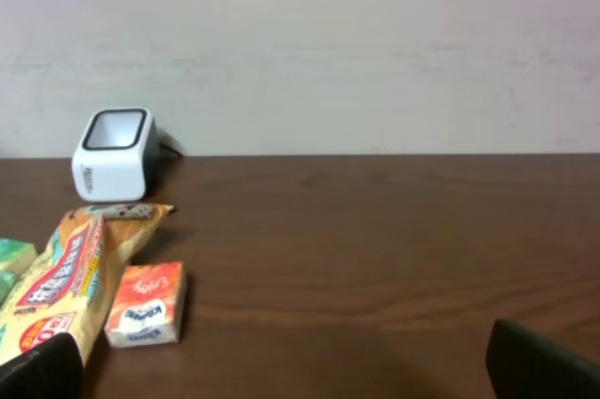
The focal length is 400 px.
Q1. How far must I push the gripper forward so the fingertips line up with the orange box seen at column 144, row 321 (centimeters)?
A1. 16.3 cm.

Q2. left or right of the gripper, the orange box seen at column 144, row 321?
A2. Left.

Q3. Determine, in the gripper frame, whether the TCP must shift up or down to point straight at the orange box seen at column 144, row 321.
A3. Down.

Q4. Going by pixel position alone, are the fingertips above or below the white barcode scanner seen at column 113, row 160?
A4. Below.

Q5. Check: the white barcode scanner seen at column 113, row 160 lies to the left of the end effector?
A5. Yes.

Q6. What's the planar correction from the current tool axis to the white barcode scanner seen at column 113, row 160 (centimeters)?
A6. Left 19.8 cm and down 6.3 cm.

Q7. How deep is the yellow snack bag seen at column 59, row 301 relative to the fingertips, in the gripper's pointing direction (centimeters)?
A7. 17.1 cm.

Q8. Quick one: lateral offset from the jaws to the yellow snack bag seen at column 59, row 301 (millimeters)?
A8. Left 162 mm.

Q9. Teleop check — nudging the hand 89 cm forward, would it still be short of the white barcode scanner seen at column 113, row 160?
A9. No.

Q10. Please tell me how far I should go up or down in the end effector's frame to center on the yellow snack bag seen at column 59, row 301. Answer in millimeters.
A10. Down 108 mm.

